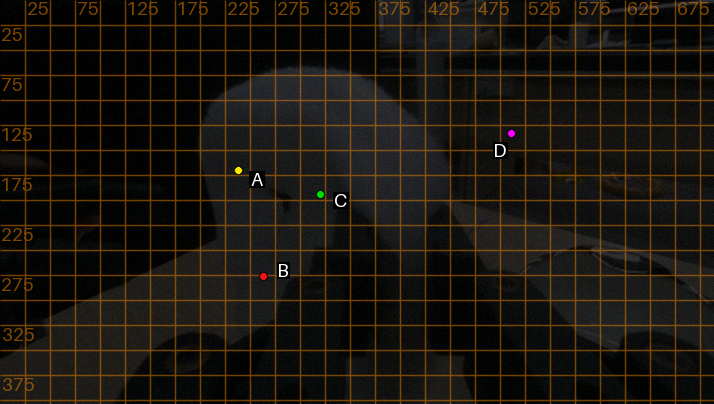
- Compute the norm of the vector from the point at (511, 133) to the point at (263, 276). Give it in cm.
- approx 161.3 cm
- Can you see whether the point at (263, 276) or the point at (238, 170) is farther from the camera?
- The farther one is the point at (263, 276).
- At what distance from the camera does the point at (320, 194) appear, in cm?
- 11.0 cm from the camera.
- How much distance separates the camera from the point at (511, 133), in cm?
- Somewhere near 156.3 cm.
